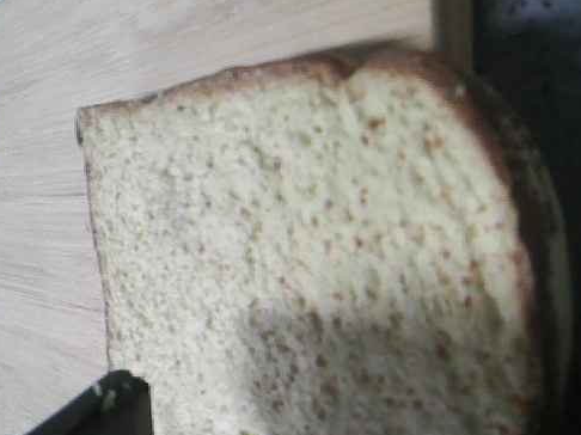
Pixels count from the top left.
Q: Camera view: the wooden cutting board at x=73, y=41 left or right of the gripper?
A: left
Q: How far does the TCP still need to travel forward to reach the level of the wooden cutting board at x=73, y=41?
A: roughly 13.0 centimeters
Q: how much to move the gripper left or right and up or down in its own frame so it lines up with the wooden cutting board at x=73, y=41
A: left by 9.6 centimeters, up by 6.5 centimeters
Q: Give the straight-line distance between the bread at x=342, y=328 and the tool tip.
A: roughly 1.6 centimeters
